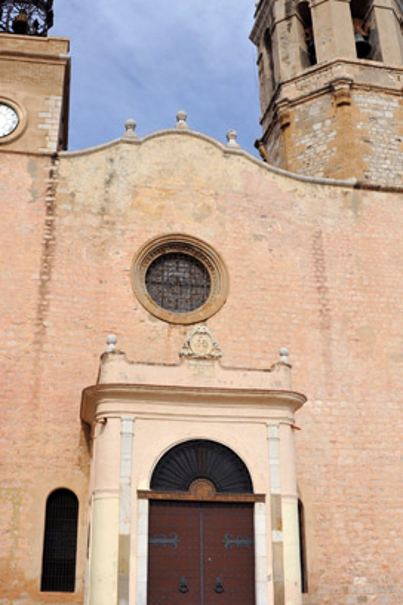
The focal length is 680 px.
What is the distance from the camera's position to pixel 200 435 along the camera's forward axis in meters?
10.8

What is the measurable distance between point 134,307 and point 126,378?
336cm

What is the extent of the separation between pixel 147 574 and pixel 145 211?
24.8ft

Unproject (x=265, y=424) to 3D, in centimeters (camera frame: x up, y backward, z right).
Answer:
(-195, -1106, 103)

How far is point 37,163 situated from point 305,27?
31.8 ft

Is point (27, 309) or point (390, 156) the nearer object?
point (27, 309)

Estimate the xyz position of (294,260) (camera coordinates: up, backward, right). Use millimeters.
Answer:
(932, -15108, 2029)

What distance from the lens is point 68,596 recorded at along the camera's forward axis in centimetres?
1177

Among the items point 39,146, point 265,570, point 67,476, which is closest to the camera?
point 265,570

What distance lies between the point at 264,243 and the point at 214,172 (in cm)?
202

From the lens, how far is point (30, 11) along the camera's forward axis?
1876 cm

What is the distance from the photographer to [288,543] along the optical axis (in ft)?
34.5

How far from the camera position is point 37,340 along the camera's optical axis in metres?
13.1

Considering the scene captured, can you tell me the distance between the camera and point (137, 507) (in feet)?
33.4

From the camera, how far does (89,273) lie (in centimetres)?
1389

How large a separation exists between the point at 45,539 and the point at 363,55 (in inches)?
599

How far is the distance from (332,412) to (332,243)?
12.7 feet

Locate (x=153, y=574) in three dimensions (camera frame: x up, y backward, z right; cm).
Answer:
(-395, -1008, -70)

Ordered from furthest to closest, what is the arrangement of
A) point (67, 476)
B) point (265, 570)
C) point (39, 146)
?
point (39, 146)
point (67, 476)
point (265, 570)

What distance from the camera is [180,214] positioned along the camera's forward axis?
14.9 meters

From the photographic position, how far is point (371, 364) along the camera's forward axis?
14.6 m

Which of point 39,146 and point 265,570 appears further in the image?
point 39,146

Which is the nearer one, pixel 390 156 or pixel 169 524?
pixel 169 524
